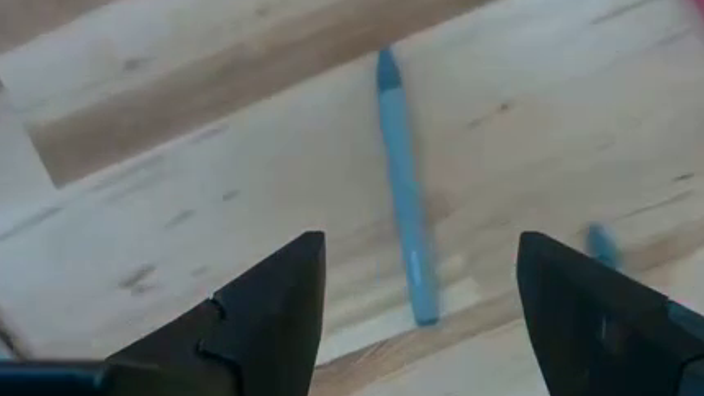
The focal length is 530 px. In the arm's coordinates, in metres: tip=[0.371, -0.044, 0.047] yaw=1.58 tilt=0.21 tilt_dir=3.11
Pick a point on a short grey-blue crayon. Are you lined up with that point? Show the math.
Short grey-blue crayon: pixel (405, 195)
Going straight down, the gripper lands at: (415, 200)
Error right in the picture ≈ -0.003 m
Error up in the picture ≈ 0.002 m
Picture right, in the arm's axes = (cos(yaw), sin(yaw)) = (cos(1.58), sin(1.58)) = (-0.009, 1.000)
Picture up, in the arm's axes = (-sin(yaw), cos(yaw)) = (-1.000, -0.009)
Move = error right × picture right + error up × picture up = -0.003 × (-0.009, 1.000) + 0.002 × (-1.000, -0.009) = (-0.002, -0.003) m
New position = tip + move = (0.371, -0.044) + (-0.002, -0.003) = (0.369, -0.047) m
Length of the move = √((-0.002)² + (-0.003)²) = 0.004 m
Lined up (within 0.02 m)? 0.004 < 0.02, so yes
